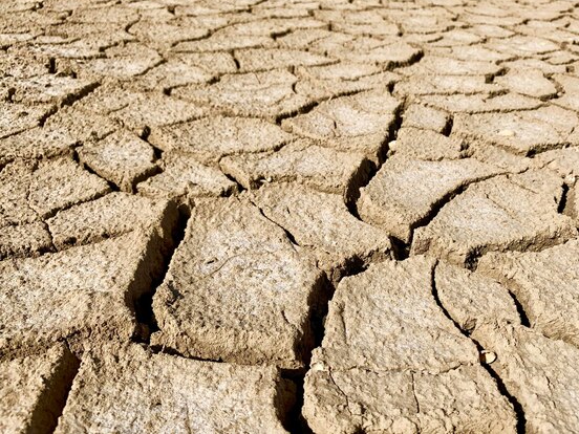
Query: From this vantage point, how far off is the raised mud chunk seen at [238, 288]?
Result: roughly 1021 mm
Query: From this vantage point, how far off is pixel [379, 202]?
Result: roughly 1187 mm
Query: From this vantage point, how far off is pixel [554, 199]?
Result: roughly 1235 mm
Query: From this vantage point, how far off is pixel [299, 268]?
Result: roughly 1057 mm
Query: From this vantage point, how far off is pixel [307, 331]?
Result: roughly 968 mm
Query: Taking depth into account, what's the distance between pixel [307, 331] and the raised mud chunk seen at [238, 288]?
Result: roughly 104 mm
